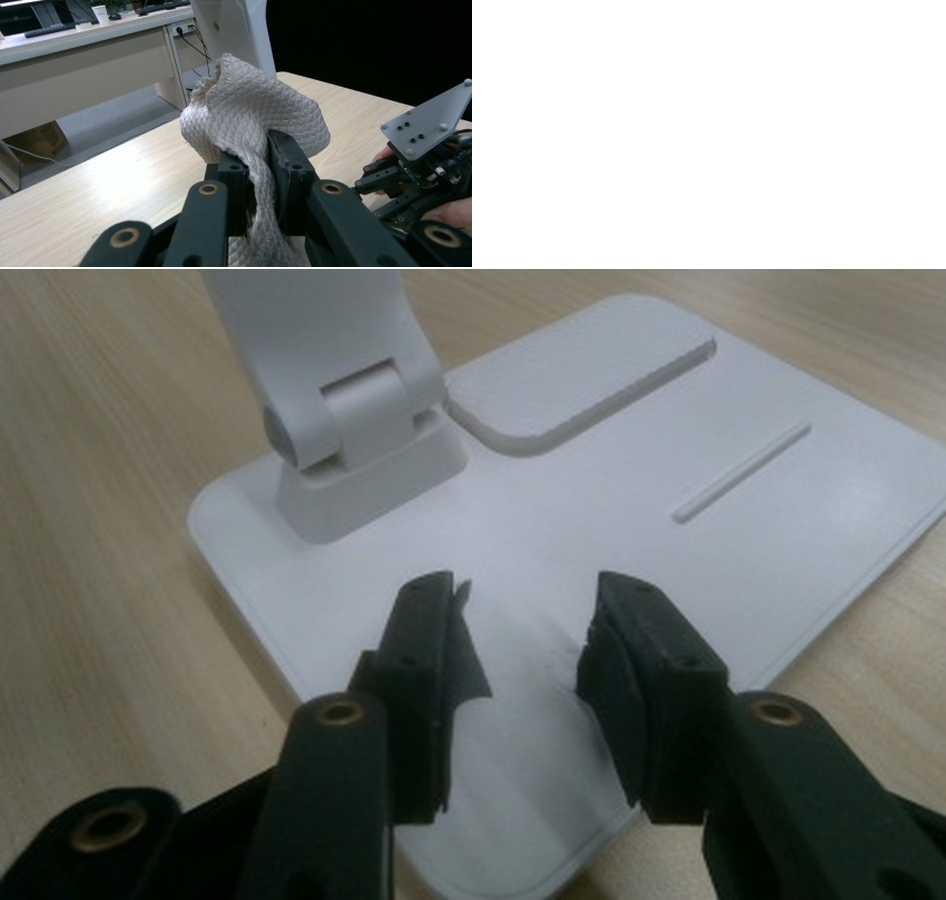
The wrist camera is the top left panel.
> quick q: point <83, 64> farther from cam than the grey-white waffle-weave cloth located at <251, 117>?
yes
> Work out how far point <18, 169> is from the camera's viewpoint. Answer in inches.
Maybe 60.3 in.
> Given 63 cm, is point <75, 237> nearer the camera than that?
yes
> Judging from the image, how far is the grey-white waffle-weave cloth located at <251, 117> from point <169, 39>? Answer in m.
Roughly 1.674 m.
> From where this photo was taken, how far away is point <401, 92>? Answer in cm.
Approximately 111.0 cm.
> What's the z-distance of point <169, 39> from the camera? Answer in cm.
Roughly 159.3 cm.
